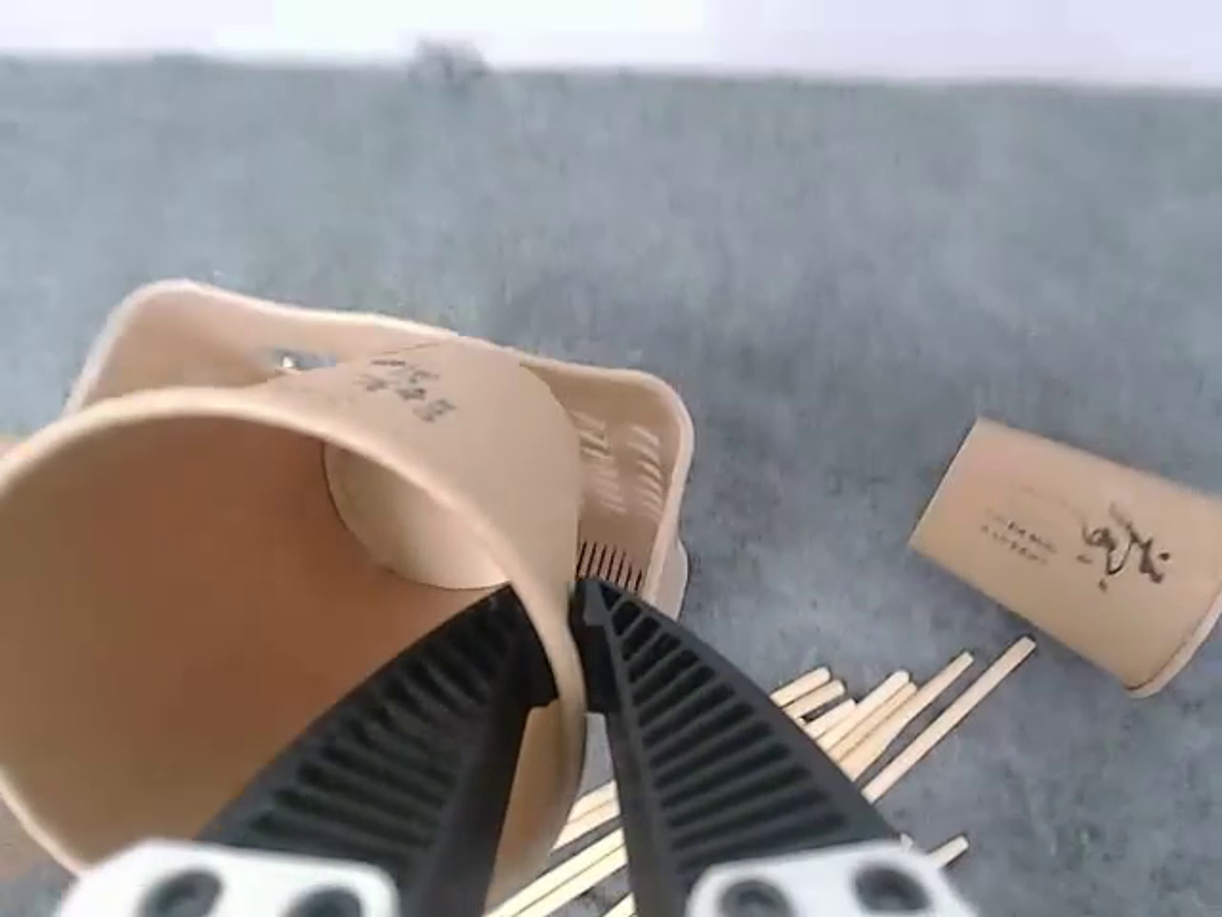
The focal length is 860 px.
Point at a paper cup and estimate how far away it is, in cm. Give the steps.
Position in the image: (1089, 545)
Opposite edges: (1031, 621), (1131, 469)
Span in the image = √((1131 − 1031)² + (621 − 469)²) = 182 px
True span ≈ 5.8 cm
Depth = focal length × true span / span in the image = 860 × 5.8 / 182 = 27.4 cm
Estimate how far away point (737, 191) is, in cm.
38.4
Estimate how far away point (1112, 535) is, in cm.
26.7
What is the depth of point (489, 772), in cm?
9.8
